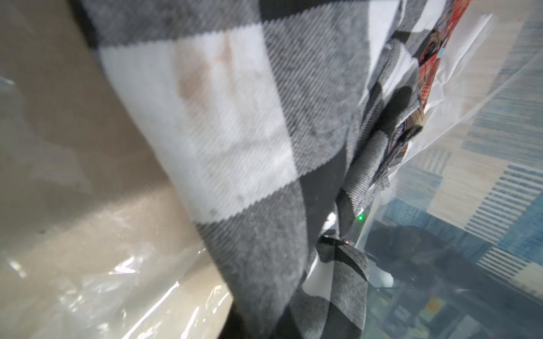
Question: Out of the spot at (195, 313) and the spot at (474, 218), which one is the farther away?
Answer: The spot at (474, 218).

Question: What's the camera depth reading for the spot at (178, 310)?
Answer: 14.5 cm.

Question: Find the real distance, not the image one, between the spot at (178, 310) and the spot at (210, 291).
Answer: 2.6 cm.

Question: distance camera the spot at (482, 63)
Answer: 39.9 cm.

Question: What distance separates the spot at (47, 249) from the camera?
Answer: 8.1 cm.

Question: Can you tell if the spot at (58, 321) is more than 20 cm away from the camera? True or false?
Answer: False.

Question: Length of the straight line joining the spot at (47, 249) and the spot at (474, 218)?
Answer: 79.7 cm.

